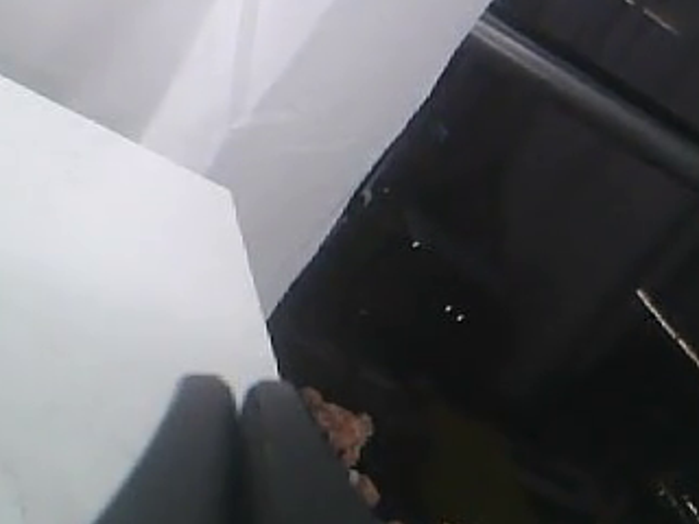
Query: whether the spot at pixel (638, 245) is farther from the viewer than the spot at pixel (315, 173)
Return JSON.
Result: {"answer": true}
Query: How far back from the lens is the spot at pixel (79, 105)? Measure in meters. Return JSON.
Result: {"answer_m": 0.82}
Query: Say how far the spot at pixel (309, 361) is from the spot at pixel (638, 245). Measure in meters. Return JSON.
Result: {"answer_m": 0.66}
